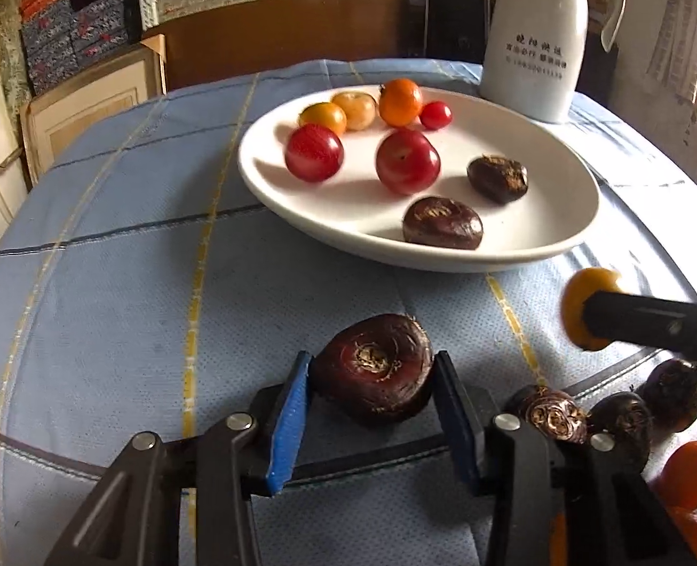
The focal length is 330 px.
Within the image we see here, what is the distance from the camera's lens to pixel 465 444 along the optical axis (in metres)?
0.072

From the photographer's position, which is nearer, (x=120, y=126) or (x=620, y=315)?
(x=620, y=315)

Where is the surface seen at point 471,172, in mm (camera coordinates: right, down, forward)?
(83, -76, 204)

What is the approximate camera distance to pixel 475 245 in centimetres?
15.2

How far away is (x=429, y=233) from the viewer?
14.7 centimetres

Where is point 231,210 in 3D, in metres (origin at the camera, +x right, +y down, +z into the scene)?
(-0.080, -0.048, 0.208)

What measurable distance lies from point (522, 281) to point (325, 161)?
137mm

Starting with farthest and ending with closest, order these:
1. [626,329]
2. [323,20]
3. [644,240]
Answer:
1. [323,20]
2. [644,240]
3. [626,329]

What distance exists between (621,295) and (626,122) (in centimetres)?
160.2

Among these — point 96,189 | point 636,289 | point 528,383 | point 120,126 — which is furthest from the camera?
point 120,126

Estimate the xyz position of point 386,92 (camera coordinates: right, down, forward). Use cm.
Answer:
(3.1, -16.6, 25.0)

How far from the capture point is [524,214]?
0.194m

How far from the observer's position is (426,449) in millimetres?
113

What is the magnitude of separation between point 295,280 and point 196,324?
2.22 inches

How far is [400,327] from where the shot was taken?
0.117 metres

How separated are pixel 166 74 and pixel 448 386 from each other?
3.879 feet

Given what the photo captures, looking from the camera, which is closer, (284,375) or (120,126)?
(284,375)

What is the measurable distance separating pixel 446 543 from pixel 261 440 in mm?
80

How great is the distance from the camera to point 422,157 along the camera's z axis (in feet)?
0.579

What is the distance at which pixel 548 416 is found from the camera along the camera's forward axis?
0.095m

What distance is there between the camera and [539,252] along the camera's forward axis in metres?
0.126

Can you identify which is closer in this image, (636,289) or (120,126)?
(636,289)

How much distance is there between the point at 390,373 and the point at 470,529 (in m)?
0.070
